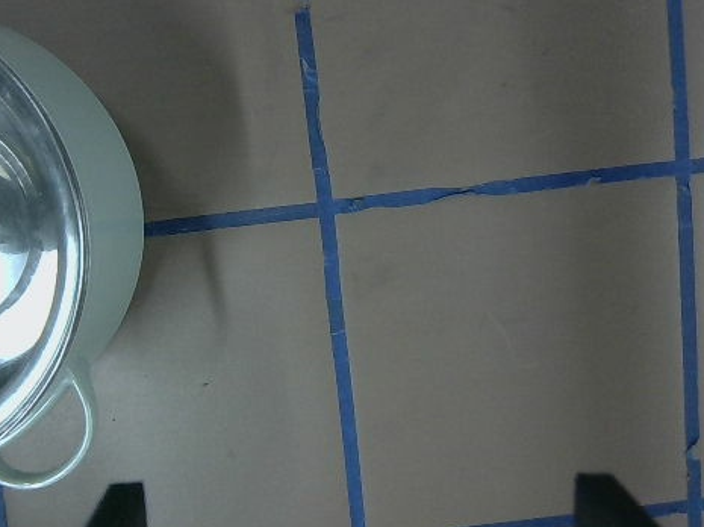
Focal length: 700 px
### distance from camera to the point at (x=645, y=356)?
49.3cm.

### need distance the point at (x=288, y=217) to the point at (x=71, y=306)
I'd say 16.2cm.

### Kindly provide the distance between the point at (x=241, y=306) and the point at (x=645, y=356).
27.7cm

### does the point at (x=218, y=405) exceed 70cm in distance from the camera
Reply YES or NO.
NO

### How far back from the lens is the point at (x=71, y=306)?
33.8cm from the camera.

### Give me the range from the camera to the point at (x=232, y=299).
About 46.3cm from the camera.

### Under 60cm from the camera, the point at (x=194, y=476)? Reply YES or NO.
YES

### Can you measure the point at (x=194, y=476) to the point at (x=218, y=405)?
5.4cm

